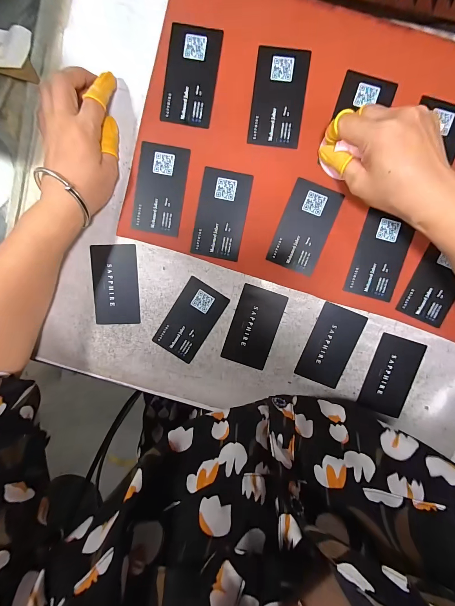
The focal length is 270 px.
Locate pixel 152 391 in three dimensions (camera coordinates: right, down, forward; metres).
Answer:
(-0.086, 0.103, 0.313)

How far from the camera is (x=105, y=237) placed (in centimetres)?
29.4

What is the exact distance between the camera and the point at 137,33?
0.267 meters

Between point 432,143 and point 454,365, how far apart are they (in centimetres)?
22.9

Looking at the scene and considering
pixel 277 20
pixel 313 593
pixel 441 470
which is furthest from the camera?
pixel 277 20

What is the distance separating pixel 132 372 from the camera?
0.312m

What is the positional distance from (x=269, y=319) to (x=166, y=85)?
0.255m

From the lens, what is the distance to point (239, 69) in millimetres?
259

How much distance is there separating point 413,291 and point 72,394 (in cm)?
136.2

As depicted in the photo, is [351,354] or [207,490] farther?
[351,354]

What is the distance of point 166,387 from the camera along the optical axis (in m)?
0.311

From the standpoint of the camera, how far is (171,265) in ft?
0.967

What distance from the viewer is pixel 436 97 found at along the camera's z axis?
0.842 feet

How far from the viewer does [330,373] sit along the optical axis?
30.2cm

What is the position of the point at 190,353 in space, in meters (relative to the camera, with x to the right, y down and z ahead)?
(-0.042, 0.057, 0.306)

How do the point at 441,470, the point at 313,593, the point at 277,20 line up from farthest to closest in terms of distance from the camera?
the point at 277,20 → the point at 441,470 → the point at 313,593

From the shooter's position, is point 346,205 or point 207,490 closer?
point 207,490

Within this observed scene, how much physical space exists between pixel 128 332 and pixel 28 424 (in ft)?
0.390

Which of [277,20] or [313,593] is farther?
[277,20]

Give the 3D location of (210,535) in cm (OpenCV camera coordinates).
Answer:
(-0.9, 12.4, 14.5)

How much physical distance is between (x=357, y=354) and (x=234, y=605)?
0.238 metres

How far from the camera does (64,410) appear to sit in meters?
1.200

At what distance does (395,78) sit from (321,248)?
16.9 cm
